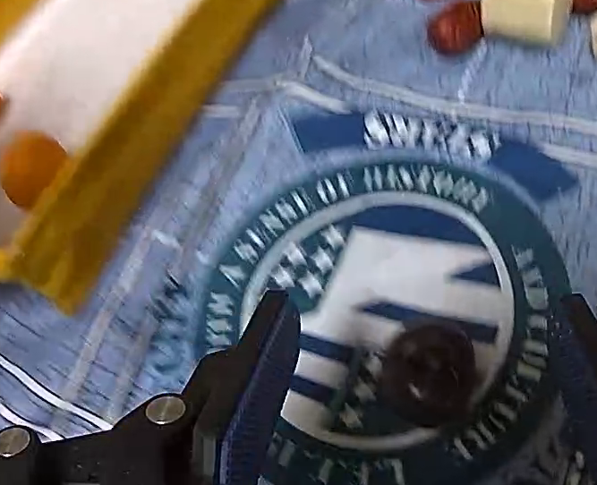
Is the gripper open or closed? It's open
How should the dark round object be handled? Grip it gently around its sides
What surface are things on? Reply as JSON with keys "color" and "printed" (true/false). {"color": "blue", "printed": true}
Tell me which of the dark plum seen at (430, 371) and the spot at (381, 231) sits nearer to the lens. the dark plum seen at (430, 371)
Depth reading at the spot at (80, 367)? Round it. 7 in
